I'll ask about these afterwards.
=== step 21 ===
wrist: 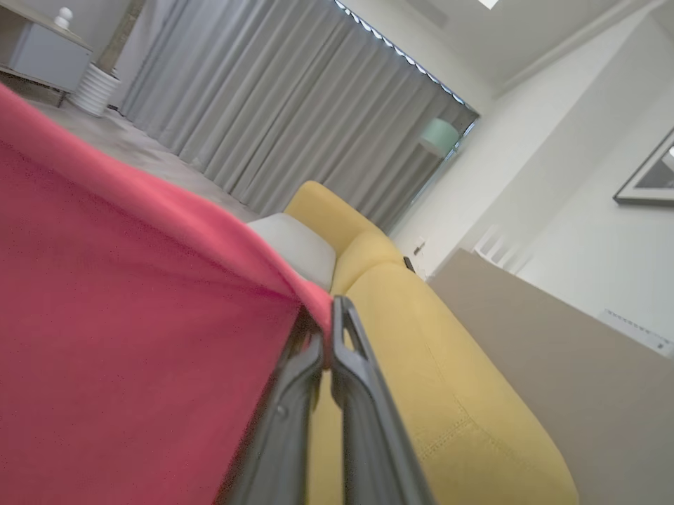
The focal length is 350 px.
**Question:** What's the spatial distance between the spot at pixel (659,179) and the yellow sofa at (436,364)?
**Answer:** Around 1.18 m.

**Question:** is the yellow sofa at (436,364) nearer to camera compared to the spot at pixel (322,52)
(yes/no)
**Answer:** Yes

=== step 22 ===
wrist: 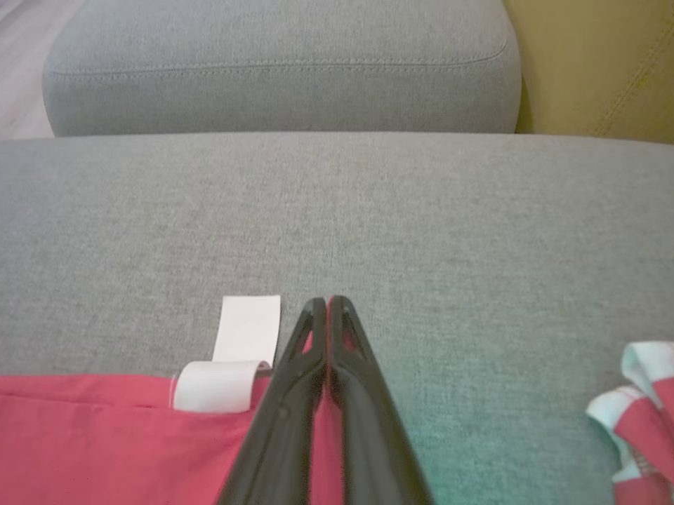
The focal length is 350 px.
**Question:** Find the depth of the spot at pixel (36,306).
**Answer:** It's about 0.15 m away.

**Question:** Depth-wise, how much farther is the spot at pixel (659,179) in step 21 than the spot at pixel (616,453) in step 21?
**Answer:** By about 0.67 m.

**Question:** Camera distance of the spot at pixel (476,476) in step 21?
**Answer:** Maybe 0.42 m.

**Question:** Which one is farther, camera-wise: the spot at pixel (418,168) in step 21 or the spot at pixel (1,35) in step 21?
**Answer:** My answer is the spot at pixel (418,168) in step 21.

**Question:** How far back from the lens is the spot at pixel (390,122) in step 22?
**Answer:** 0.36 m or so.

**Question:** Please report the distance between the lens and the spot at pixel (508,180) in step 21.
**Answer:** 1.66 m.

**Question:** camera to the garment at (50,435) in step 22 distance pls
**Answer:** I'd estimate 0.11 m.

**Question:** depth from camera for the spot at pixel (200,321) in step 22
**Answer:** 0.14 m from the camera.

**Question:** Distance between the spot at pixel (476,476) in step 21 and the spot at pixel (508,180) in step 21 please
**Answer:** Estimated: 1.51 m.

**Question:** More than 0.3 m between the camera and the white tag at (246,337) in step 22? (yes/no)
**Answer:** No

